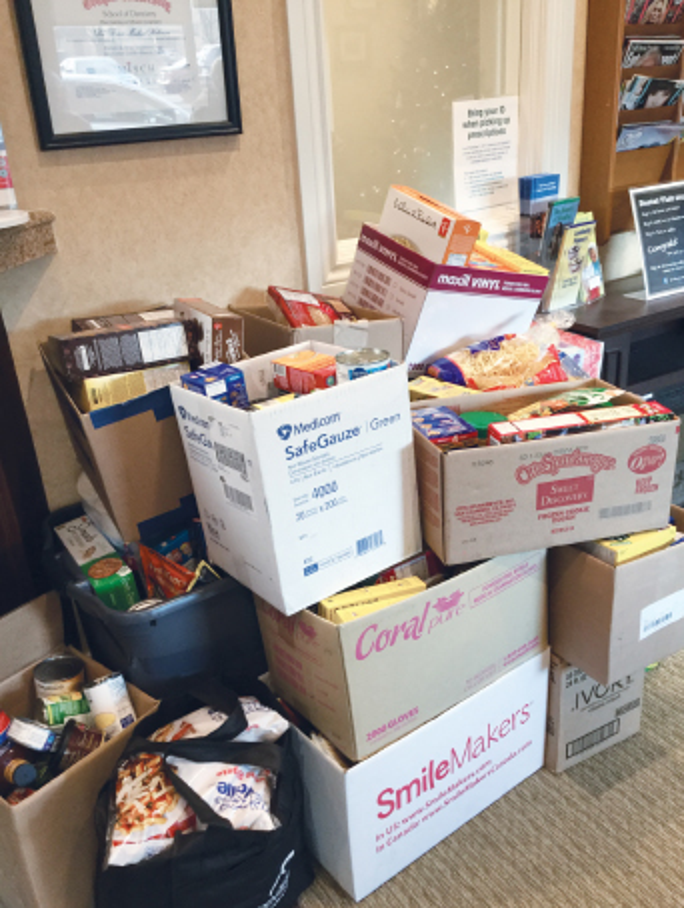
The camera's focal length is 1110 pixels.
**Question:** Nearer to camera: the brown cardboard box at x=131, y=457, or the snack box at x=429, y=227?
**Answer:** The brown cardboard box is closer to the camera.

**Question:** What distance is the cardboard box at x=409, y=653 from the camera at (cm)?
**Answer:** Roughly 142cm from the viewpoint.

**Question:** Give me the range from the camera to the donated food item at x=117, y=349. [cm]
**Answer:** Approximately 147cm.

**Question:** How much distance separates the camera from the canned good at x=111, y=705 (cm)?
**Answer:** Estimated at 148cm.

